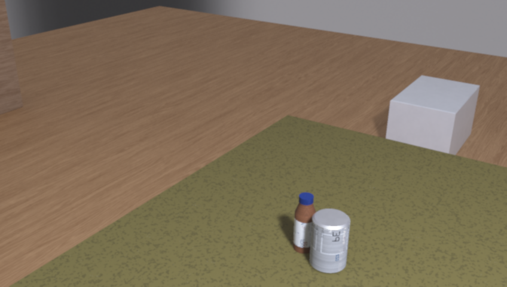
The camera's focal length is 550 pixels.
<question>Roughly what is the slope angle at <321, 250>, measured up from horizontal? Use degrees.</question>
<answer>90°.</answer>
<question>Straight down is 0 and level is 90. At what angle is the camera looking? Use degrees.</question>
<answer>65°.</answer>
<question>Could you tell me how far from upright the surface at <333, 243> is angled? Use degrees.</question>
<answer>0°.</answer>
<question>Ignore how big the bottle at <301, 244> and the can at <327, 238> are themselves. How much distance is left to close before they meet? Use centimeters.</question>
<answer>1 centimetre.</answer>
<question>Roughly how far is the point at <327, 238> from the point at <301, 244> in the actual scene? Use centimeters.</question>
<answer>10 centimetres.</answer>
